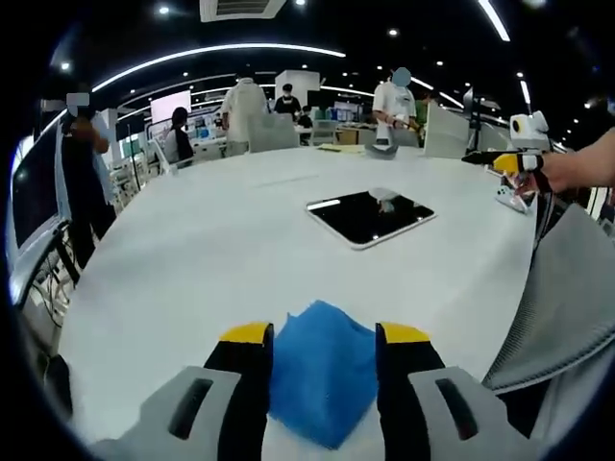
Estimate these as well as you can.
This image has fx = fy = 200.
Q: If you measured from the camera, would the spot at pixel column 386, row 278 or the spot at pixel column 181, row 123 be closer?
A: spot at pixel column 386, row 278
Q: How far from the camera would you say the spot at pixel column 234, row 107 is, in metres? A rough figure will do. Digits only.
A: 1.8
Q: When you look at this picture and think about how far things are from the camera, which would you say is nearer, the spot at pixel column 358, row 332 or the spot at pixel column 281, row 138?
A: spot at pixel column 358, row 332
Q: What distance separates the spot at pixel column 381, row 74 from the camera, in metres? A rough figure will do. Digits only.
A: 4.6
Q: I'd like to know the distance between the spot at pixel column 381, row 74 and the spot at pixel column 234, row 107. Answer in metres. A rough figure will do. Digits only.
A: 5.4
Q: Is the spot at pixel column 239, row 347 at less than 0.04 m from the camera? (Y/N)
A: N
